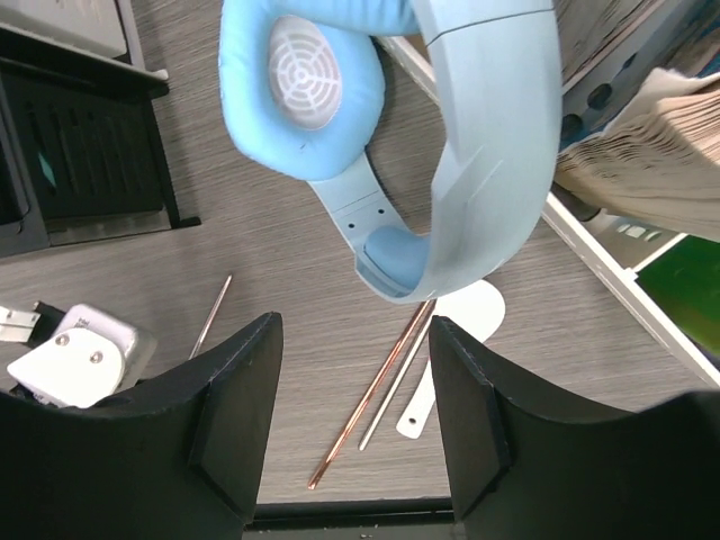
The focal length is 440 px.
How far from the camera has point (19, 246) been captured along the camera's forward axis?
22.2 centimetres

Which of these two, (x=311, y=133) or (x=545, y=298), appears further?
(x=545, y=298)

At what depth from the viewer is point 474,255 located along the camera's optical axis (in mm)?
159

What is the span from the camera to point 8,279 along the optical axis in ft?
1.31

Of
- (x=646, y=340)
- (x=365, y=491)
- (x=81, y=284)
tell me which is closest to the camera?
(x=646, y=340)

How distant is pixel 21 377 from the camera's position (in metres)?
0.21

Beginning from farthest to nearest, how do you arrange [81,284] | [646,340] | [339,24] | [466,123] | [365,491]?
[81,284]
[365,491]
[646,340]
[339,24]
[466,123]

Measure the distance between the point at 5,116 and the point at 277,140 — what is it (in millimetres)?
130

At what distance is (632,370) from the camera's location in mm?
286

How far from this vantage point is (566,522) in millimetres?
57

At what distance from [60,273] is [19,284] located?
0.162 feet

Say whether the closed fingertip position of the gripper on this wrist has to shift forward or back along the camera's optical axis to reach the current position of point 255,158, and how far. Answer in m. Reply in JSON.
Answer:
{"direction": "forward", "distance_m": 0.102}

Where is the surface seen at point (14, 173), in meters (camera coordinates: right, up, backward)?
(-0.170, 0.047, -0.213)

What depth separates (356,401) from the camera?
0.34 meters

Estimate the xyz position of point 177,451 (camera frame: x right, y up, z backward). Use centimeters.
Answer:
(-2.8, -2.7, -6.6)

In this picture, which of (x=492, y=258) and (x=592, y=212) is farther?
(x=592, y=212)

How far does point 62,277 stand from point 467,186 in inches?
15.30

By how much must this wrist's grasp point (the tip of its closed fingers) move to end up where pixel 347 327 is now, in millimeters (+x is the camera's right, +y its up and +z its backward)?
(-8, -25, -180)

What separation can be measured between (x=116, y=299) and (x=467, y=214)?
1.119ft

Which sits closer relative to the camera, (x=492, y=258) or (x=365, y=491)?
(x=492, y=258)

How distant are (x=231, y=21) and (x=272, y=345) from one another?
18.3cm

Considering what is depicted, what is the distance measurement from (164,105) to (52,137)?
4.29 inches

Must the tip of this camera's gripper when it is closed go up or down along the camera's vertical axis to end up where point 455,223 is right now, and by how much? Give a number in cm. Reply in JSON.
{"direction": "up", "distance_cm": 3.3}

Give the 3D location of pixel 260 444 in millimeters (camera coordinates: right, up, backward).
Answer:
(-27, -47, -117)

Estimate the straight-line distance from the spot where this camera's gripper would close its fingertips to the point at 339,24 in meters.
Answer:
0.11

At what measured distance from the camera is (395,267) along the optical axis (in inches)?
9.35

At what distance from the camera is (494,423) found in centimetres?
7.6
